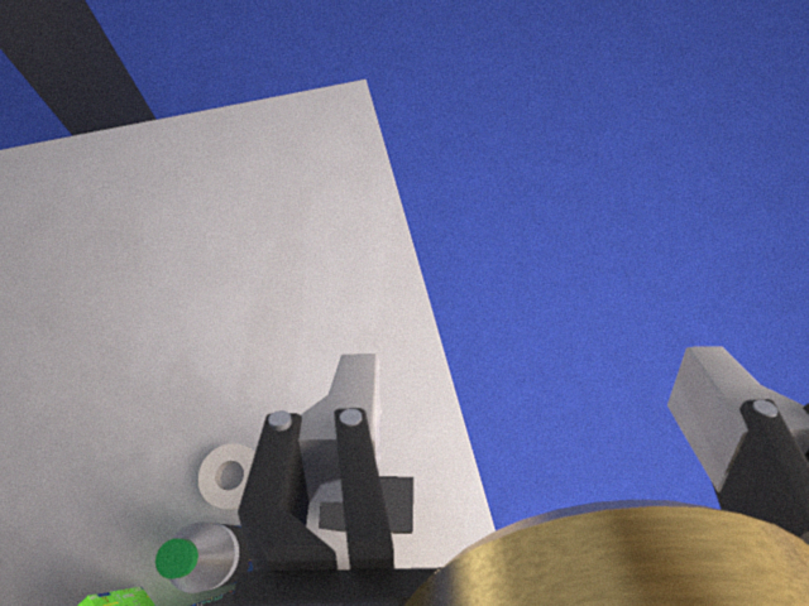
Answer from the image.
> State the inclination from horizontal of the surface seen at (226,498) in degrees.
Approx. 0 degrees.
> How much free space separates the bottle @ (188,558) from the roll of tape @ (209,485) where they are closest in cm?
Approx. 1.7 cm.
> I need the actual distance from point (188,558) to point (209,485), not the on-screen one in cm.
Approx. 17.6 cm.
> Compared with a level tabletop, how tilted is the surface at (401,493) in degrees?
Approx. 0 degrees.
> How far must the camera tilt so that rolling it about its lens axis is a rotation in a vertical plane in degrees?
Approx. 67 degrees.
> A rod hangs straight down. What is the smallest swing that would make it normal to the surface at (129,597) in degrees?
Approx. 90 degrees.
